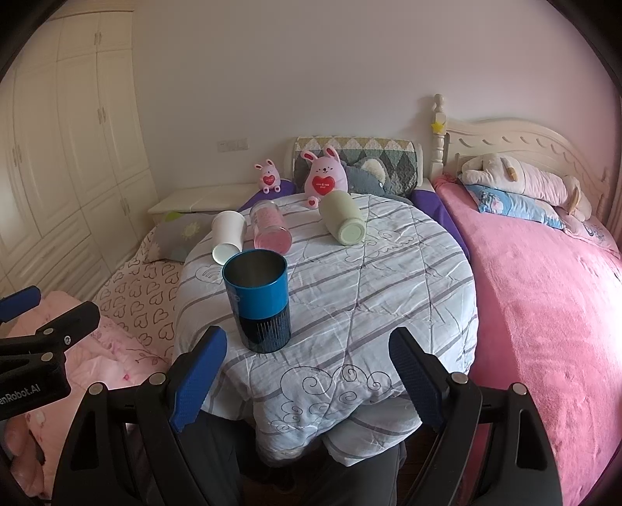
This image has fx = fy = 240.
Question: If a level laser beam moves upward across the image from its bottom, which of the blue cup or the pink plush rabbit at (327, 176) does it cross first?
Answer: the blue cup

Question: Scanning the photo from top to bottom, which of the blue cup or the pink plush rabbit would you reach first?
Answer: the pink plush rabbit

